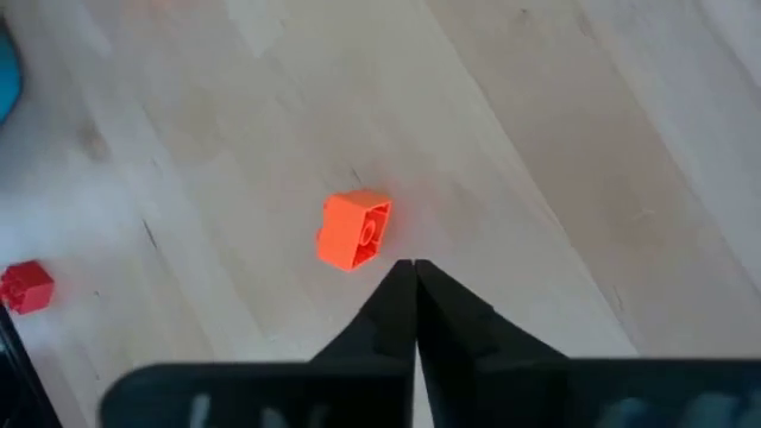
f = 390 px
Prompt: The gripper needs to line up with the small orange block at pixel (354, 209); what side-to-side move does that take, in cm? Round it. Tell me briefly.
Response: My estimate is 2 centimetres to the left.

Prompt: How far ahead, along the approach direction, is the small orange block at pixel (354, 209) from the gripper fingers, in cm? Round it. Tell me briefly.
Response: 7 centimetres along the approach axis.

Prompt: The gripper must shift which way to line up with the red block at pixel (27, 283), left or right? Tell me briefly.
Response: Easy: left.

Prompt: Along the approach axis only, how far from the fingertips to the red block at pixel (27, 283), in cm? Round it. Tell me briefly.
Response: 19 centimetres more.

